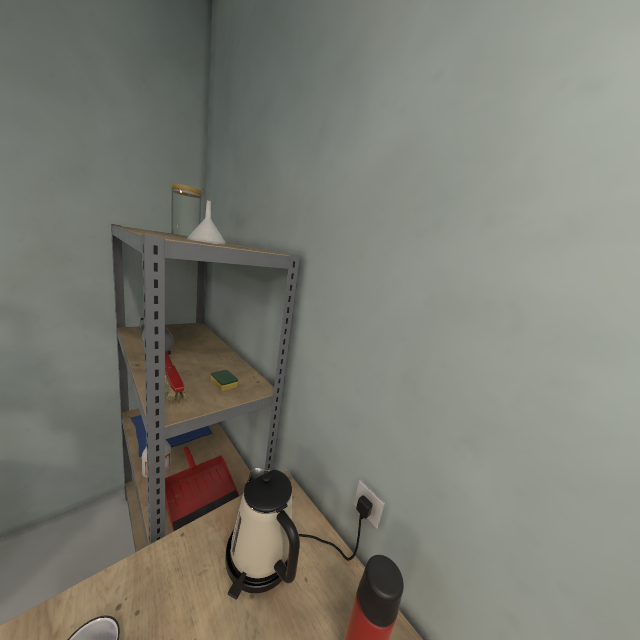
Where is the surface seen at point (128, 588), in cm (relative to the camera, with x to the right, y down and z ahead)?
(-43.8, 61.4, 58.9)

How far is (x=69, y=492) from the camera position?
4.733ft

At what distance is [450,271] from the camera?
0.502 m

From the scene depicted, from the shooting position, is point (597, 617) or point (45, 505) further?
point (45, 505)

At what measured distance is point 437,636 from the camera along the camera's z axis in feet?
1.861

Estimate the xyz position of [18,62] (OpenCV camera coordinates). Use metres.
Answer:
(-1.100, -0.940, 0.941)

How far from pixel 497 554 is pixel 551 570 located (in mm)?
78

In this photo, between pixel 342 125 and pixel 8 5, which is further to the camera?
pixel 8 5

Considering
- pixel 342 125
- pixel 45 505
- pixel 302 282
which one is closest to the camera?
pixel 342 125

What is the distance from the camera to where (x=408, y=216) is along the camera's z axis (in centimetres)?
56.0

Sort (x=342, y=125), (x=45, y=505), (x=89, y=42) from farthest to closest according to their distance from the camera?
(x=45, y=505)
(x=89, y=42)
(x=342, y=125)

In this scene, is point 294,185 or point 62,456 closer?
point 294,185

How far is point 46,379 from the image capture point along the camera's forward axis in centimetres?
124.2

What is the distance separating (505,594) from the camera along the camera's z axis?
0.465m

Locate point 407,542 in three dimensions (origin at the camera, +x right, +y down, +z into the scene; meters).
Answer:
(0.207, 0.526, 0.610)

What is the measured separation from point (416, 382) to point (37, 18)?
179.3 centimetres

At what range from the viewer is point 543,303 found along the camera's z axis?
402mm

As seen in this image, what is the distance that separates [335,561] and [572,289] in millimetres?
842

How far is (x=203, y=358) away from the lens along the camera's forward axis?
113.0cm

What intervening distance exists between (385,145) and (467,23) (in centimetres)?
21.5

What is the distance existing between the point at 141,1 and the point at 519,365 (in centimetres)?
191.2

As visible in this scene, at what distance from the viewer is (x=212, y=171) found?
1.359 meters

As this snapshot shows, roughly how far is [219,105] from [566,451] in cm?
173.3
